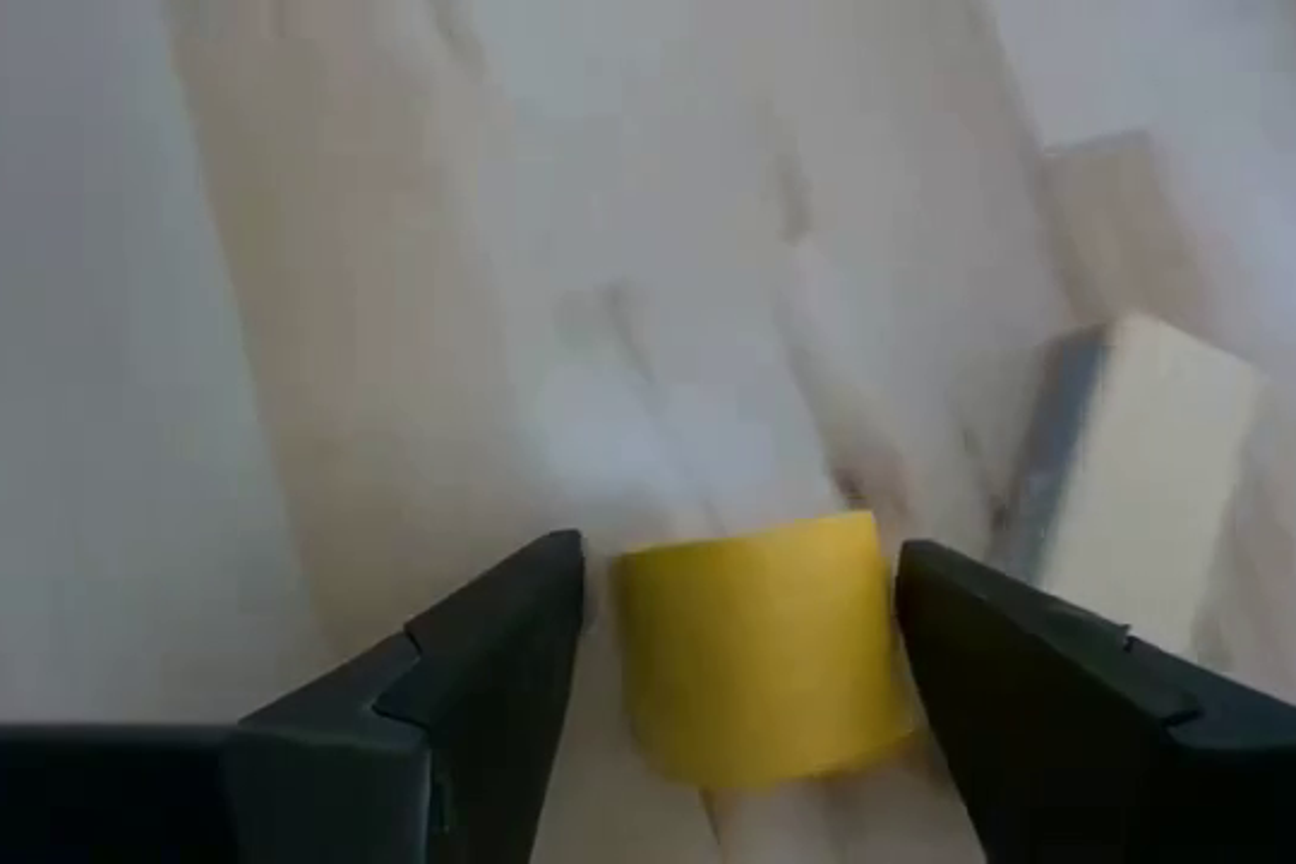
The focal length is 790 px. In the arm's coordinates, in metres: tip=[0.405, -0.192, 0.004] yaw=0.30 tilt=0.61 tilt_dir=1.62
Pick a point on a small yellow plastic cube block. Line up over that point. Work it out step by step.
Small yellow plastic cube block: at (762, 646)
Going straight down, the gripper lands at: (747, 571)
Offset right in the image ~ -0.002 m
Offset up in the image ~ -0.010 m
Image right, in the arm's axes = (cos(yaw), sin(yaw)) = (cos(0.30), sin(0.30)) = (0.955, 0.296)
Image up, in the arm's axes = (-sin(yaw), cos(yaw)) = (-0.296, 0.955)
Move = offset right * image right + offset up * image up = -0.002 * (0.955, 0.296) + (-0.010) * (-0.296, 0.955) = (0.001, -0.010) m
New position = tip + move = (0.405, -0.192) + (0.001, -0.010) = (0.406, -0.202) m
Length of the move = sqrt(0.001**2 + (-0.010)**2) = 0.010 m
Lined up to begin with (within 0.02 m)? 0.010 < 0.02, so yes
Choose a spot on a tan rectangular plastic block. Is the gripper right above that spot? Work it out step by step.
Tan rectangular plastic block: at (1143, 481)
Going straight down, the gripper lands at: (747, 571)
Offset right in the image ~ 0.054 m
Offset up in the image ~ 0.013 m
Image right, in the arm's axes = (cos(yaw), sin(yaw)) = (cos(0.30), sin(0.30)) = (0.955, 0.296)
Image up, in the arm's axes = (-sin(yaw), cos(yaw)) = (-0.296, 0.955)
Move = offset right * image right + offset up * image up = 0.054 * (0.955, 0.296) + 0.013 * (-0.296, 0.955) = (0.048, 0.028) m
New position = tip + move = (0.405, -0.192) + (0.048, 0.028) = (0.453, -0.164) m
Length of the move = sqrt(0.048**2 + 0.028**2) = 0.056 m
Lined up (within 0.02 m)? 0.056 >= 0.02, so no
